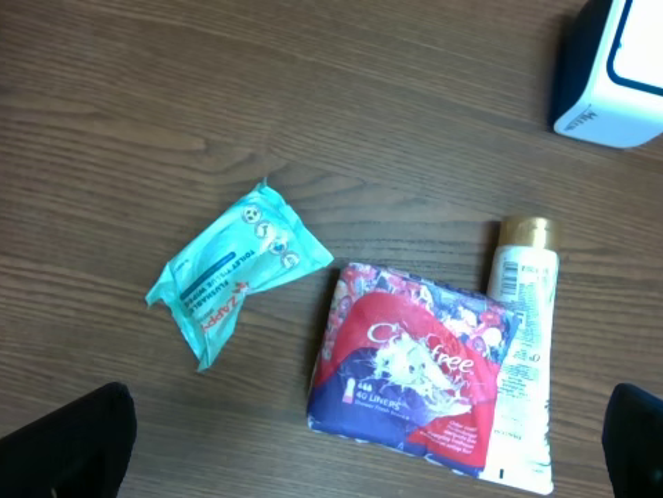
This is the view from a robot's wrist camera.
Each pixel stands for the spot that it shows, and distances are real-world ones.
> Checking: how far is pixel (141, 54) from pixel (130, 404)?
About 13.7in apart.
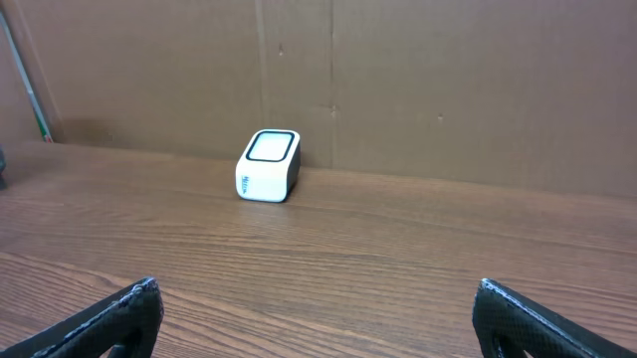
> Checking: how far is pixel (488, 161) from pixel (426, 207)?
About 6.3in apart.
